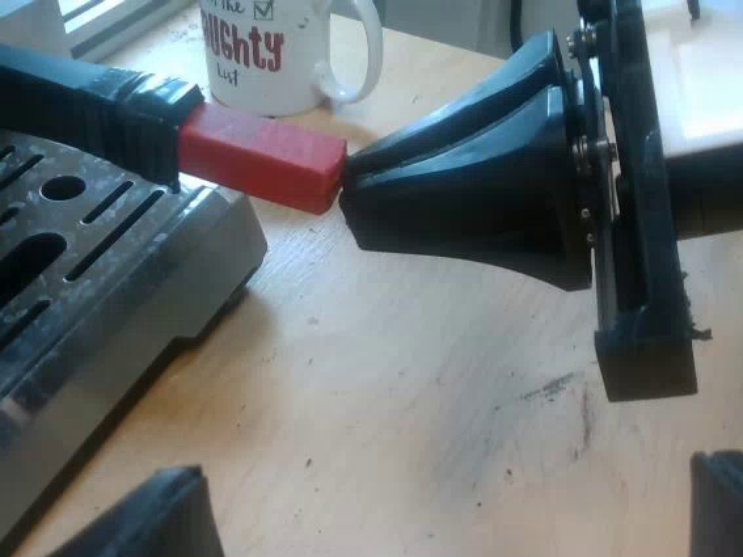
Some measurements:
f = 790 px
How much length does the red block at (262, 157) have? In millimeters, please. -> About 47 mm.
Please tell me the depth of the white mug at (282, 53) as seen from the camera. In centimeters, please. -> I'd estimate 48.8 cm.
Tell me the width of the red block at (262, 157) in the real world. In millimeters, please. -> Just about 22 mm.
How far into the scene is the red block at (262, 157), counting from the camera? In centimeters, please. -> Maybe 22.7 cm.
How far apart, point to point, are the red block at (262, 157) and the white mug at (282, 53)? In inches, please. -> Somewhere around 11.4 in.
